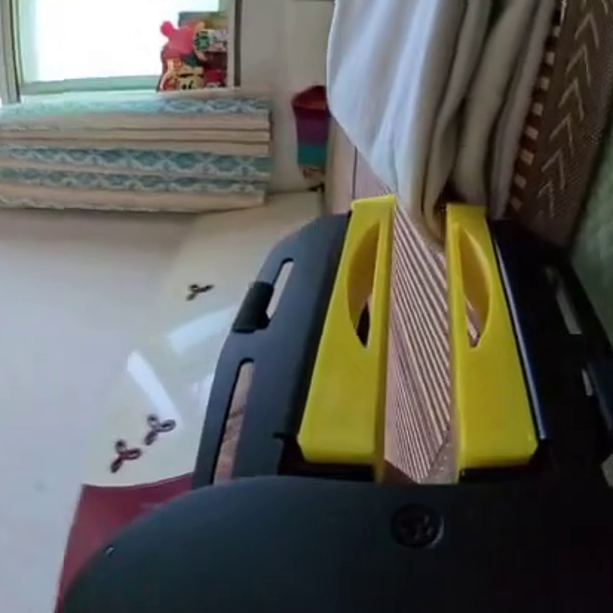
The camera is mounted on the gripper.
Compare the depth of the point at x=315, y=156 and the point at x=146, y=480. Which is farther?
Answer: the point at x=315, y=156
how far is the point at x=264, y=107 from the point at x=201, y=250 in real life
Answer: about 0.9 meters
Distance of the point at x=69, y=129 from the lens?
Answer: about 2.4 meters
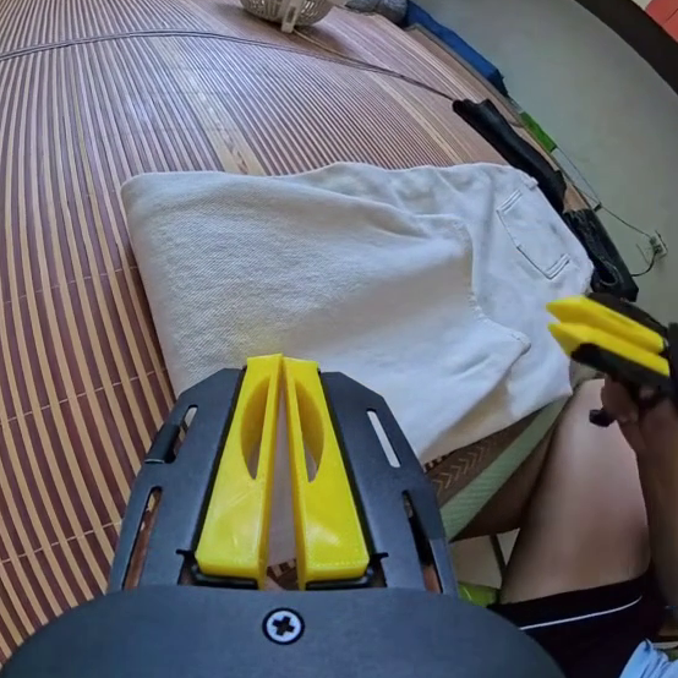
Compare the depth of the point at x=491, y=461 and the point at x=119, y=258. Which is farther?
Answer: the point at x=491, y=461
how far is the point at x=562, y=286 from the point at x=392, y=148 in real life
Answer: about 0.4 meters
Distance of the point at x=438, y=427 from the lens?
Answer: about 0.3 meters
